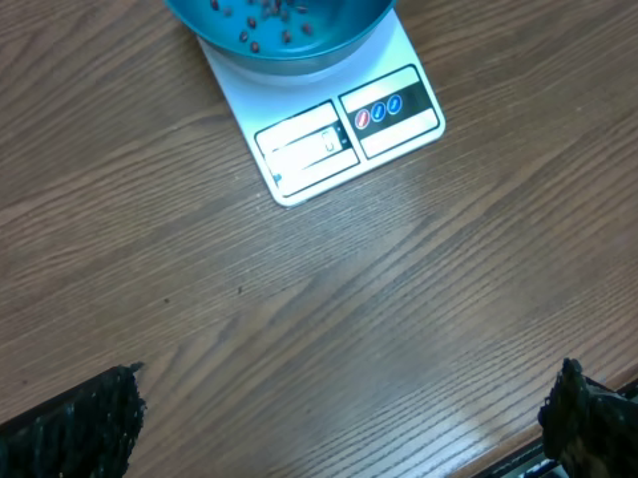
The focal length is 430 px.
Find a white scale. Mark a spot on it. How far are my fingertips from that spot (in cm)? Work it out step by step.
Where the fingertips would meet: at (347, 392), depth ≈ 9.5 cm
White scale: at (340, 118), depth ≈ 34.0 cm
Ahead = object depth - fingertip depth = 34.0 - 9.5 = 24.5 cm
Right of the fingertips ≈ -0.8 cm
Down from the fingertips ≈ -12.9 cm
Straight-line distance = √(ahead² + right² + down²) = √(24.5² + (-0.8)² + (-12.9)²) = 27.7 cm
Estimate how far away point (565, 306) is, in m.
0.362
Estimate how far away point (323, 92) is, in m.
0.338
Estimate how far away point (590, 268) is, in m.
0.365
